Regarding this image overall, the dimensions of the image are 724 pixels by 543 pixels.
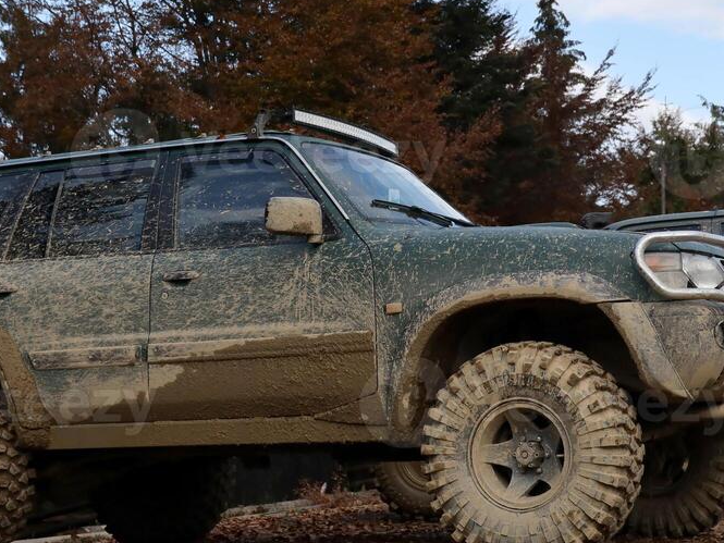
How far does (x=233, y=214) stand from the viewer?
7.50 m

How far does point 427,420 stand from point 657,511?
1993 mm

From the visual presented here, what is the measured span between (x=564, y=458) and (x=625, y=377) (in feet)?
2.33

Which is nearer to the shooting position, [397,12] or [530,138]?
[397,12]

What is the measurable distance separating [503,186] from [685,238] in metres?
21.8

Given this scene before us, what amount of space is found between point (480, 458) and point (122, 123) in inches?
497

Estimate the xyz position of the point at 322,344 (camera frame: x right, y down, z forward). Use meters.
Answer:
(-0.19, 0.36, 7.03)

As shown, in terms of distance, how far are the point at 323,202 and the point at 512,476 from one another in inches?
67.1

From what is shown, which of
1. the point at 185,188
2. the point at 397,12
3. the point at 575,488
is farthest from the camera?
the point at 397,12

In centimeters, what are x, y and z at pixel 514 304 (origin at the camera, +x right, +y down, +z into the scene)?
(75, 16, 686)

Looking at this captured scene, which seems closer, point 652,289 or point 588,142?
point 652,289

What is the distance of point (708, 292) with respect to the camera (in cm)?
643

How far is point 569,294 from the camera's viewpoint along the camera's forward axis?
21.6ft

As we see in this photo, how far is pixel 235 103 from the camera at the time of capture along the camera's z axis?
703 inches

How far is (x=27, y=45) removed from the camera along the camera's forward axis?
59.5ft

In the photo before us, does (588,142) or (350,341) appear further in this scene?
(588,142)

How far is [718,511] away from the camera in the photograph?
8.08 m

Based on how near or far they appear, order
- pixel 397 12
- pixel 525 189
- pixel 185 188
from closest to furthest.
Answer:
pixel 185 188
pixel 397 12
pixel 525 189

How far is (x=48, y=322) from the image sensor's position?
772 centimetres

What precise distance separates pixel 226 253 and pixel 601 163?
913 inches

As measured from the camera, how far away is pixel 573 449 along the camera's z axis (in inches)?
256

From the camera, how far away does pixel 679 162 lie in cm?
5113

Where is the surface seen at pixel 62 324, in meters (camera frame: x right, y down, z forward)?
(-1.60, 0.28, 7.68)
